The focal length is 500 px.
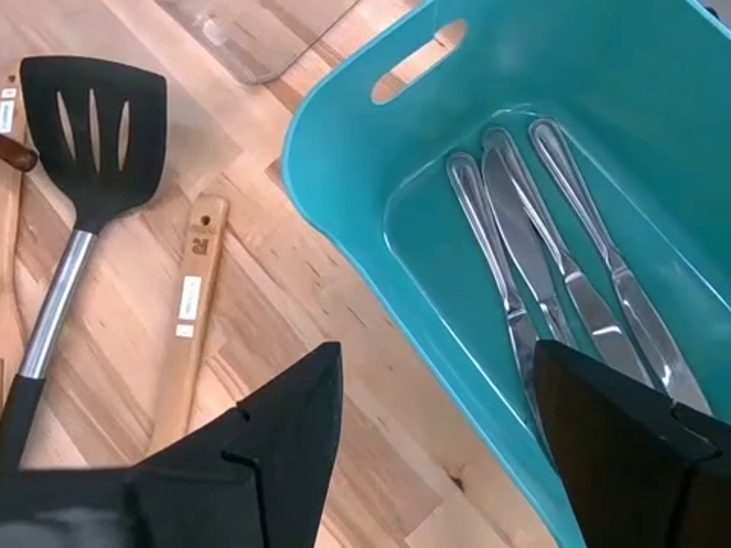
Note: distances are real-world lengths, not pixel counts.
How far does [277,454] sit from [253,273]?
29.1 centimetres

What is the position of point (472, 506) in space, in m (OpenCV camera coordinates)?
(0.066, 0.142, 0.294)

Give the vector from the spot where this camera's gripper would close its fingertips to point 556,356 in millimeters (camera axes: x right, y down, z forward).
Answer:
(19, -3, -16)

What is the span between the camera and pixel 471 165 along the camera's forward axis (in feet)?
1.06

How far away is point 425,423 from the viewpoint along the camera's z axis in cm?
30.5

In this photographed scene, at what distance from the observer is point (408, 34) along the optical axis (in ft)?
0.76

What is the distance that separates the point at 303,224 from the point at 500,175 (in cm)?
13.7

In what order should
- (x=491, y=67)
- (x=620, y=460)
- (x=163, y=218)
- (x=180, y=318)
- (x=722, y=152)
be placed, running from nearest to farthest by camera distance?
1. (x=620, y=460)
2. (x=722, y=152)
3. (x=491, y=67)
4. (x=180, y=318)
5. (x=163, y=218)

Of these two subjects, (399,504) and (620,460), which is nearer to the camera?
(620,460)

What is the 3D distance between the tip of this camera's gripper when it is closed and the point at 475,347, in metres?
0.20

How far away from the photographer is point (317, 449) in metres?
0.08

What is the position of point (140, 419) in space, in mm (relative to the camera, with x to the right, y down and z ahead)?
(-153, 99, 344)

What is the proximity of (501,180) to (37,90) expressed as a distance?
13.21 inches

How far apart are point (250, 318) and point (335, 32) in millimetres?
220

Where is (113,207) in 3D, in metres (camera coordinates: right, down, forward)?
(-0.184, -0.049, 0.371)

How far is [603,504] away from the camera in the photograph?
7.5 centimetres

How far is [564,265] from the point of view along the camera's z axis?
0.983ft

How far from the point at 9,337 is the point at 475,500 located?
0.34 meters

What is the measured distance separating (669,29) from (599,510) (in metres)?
0.23

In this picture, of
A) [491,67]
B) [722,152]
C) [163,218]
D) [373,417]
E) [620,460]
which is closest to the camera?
[620,460]

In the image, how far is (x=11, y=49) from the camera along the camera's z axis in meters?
0.43

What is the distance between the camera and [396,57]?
9.34 inches

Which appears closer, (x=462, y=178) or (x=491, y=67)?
(x=491, y=67)

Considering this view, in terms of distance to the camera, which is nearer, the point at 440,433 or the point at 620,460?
the point at 620,460

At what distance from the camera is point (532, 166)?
31.6 cm

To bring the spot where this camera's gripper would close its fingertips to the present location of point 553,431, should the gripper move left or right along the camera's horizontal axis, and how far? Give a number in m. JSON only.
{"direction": "right", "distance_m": 0.019}

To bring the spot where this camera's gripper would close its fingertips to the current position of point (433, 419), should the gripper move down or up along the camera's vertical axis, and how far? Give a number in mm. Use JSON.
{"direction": "down", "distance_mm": 72}
